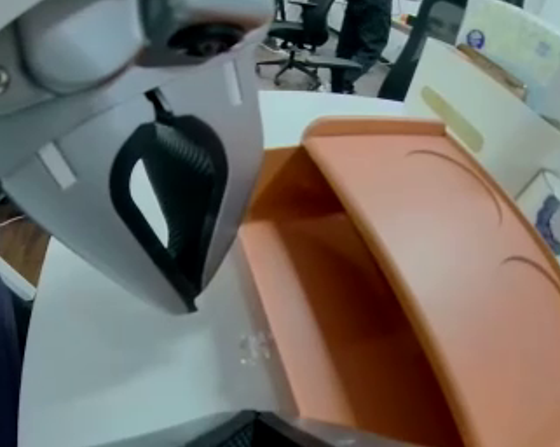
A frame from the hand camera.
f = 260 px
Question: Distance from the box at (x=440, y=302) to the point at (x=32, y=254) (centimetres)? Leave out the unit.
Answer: 156.5

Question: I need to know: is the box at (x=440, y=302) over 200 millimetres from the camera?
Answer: nope

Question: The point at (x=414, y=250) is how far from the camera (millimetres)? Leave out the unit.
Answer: 138

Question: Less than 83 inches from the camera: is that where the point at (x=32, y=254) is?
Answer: yep

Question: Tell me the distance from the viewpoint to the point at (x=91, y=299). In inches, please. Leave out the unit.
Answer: 6.3

